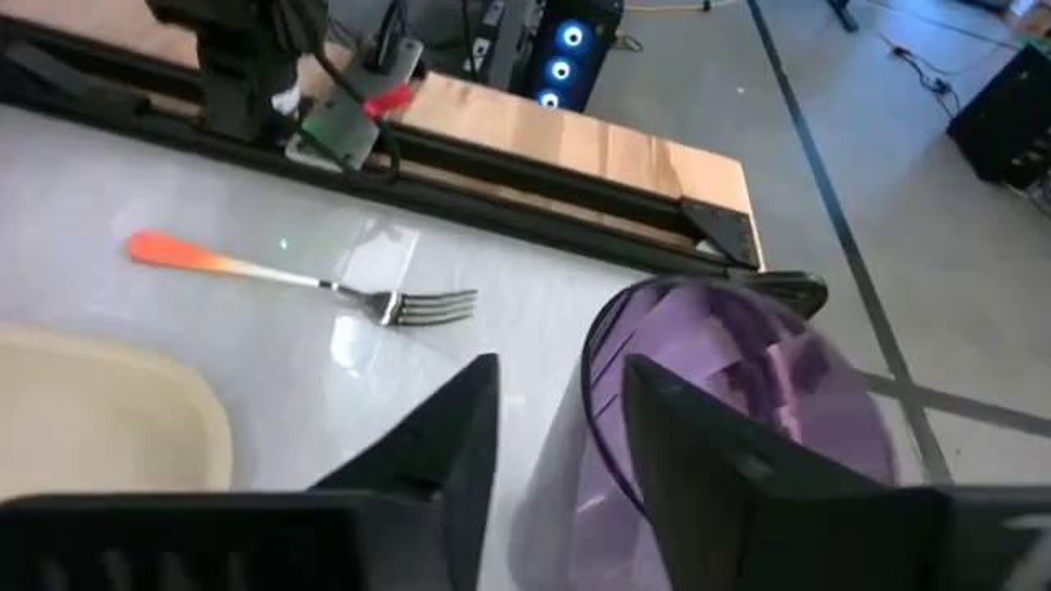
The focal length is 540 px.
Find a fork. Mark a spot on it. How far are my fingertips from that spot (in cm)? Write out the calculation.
Where the fingertips would meet: at (577, 387), depth: about 10.9 cm
Fork: at (399, 309), depth: about 34.0 cm
Ahead = object depth - fingertip depth = 34.0 - 10.9 = 23.1 cm
Right of the fingertips: about -9.0 cm
Down from the fingertips: about -1.0 cm
Distance = sqrt(ahead^2 + right^2 + down^2) = sqrt(23.1^2 + (-9.0)^2 + (-1.0)^2) = 24.8 cm
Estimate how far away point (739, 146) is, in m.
2.475
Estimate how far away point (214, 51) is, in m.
0.322
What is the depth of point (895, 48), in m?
3.783
